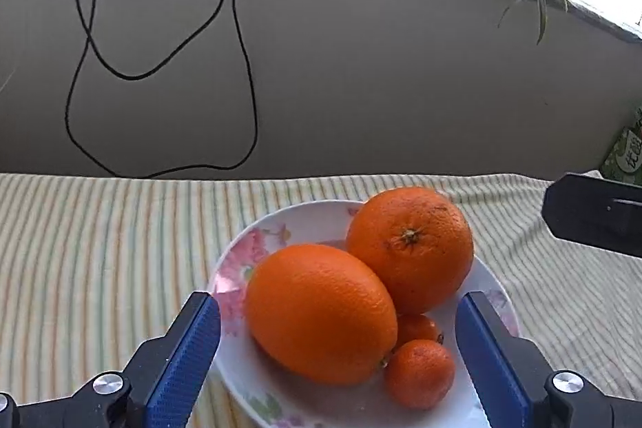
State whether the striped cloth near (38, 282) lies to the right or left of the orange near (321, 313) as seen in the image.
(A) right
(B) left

(B) left

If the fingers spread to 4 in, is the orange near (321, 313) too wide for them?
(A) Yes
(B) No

(B) No

